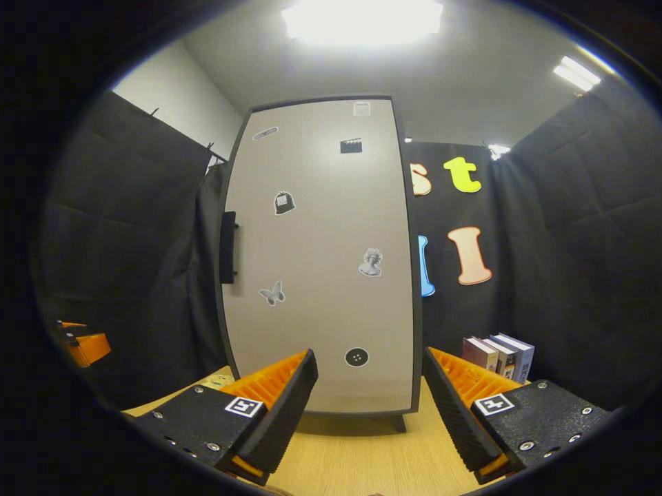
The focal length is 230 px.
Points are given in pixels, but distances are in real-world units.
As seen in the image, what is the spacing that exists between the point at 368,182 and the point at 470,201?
864 mm

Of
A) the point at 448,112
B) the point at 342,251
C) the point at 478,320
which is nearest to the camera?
the point at 342,251

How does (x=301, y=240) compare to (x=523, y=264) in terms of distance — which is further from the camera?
(x=523, y=264)

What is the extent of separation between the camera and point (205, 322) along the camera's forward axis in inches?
40.54

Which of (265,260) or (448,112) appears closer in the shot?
(265,260)

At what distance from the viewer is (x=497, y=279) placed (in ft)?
2.332

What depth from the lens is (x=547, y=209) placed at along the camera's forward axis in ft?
1.536

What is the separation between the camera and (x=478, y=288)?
0.817 metres

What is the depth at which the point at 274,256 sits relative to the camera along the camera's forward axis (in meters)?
0.406

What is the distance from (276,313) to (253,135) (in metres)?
0.476

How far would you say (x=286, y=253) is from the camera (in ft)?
1.321

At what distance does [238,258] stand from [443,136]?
280.7 cm

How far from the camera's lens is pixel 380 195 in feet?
1.273

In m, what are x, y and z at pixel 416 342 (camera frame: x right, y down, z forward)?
(0.146, 0.194, 0.338)

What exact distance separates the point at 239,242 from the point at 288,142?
27.2cm

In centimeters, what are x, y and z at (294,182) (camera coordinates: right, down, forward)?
(-7.8, -14.8, 42.3)

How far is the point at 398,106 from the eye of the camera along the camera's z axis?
414mm

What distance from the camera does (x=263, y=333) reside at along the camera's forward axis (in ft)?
1.275

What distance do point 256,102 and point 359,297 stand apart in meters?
2.959

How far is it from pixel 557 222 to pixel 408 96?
2.160 metres

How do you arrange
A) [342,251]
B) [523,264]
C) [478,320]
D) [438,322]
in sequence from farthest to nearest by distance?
[438,322]
[478,320]
[523,264]
[342,251]

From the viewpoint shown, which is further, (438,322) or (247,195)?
(438,322)

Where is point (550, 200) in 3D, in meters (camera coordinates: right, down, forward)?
(0.738, -0.202, 0.451)
